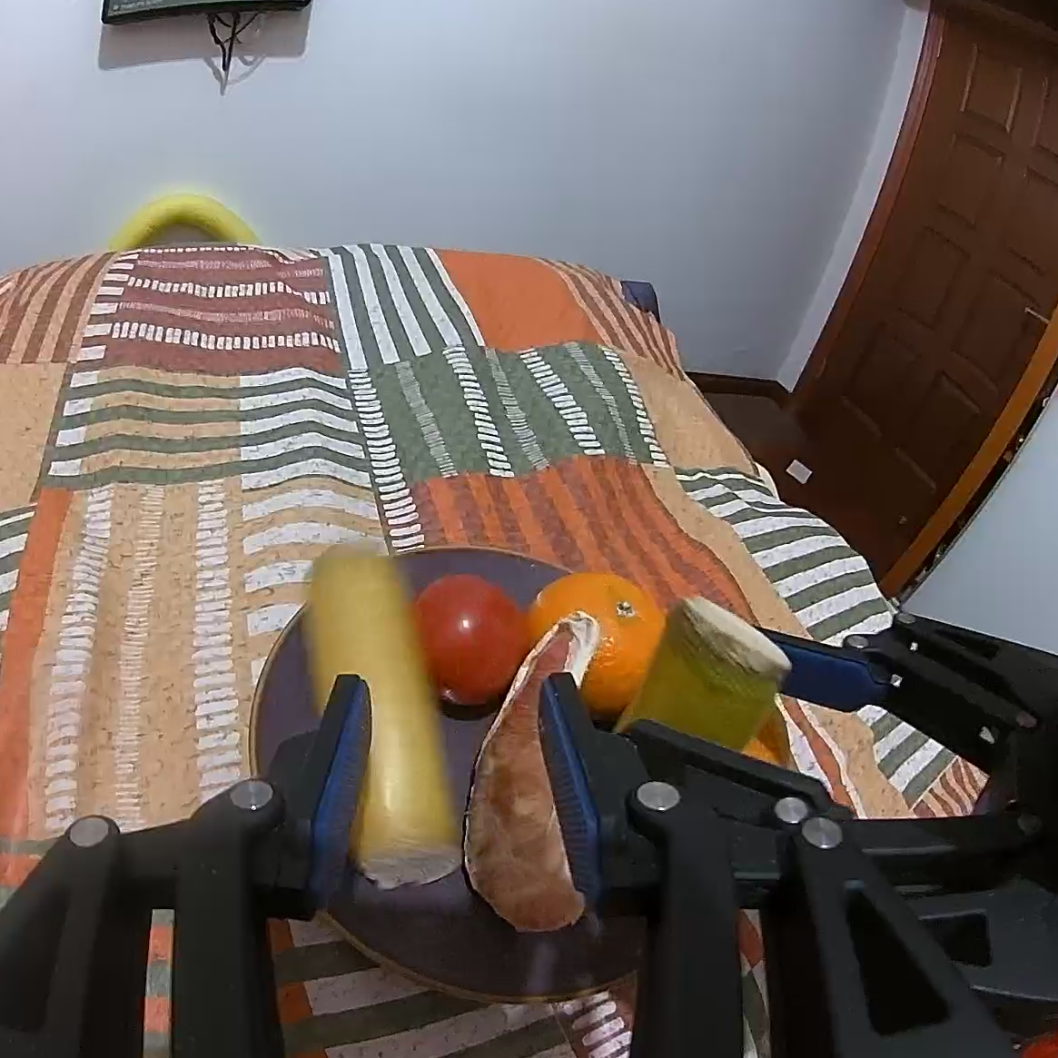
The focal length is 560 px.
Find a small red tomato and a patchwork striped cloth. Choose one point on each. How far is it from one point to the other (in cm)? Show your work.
Small red tomato: pixel (469, 624), depth ≈ 19.4 cm
Patchwork striped cloth: pixel (45, 616), depth ≈ 19.1 cm
Offset across the image ≈ 18.1 cm
Depth offset = 19.4 - 19.1 = 0.3 cm
Straight-line distance = √(offset across the image² + depth offset²) = √(18.1² + 0.3²) = 18.1 cm
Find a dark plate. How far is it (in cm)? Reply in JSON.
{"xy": [439, 932], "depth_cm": 14.2}
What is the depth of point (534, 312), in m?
0.442
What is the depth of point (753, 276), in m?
1.512
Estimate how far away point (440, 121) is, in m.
0.936
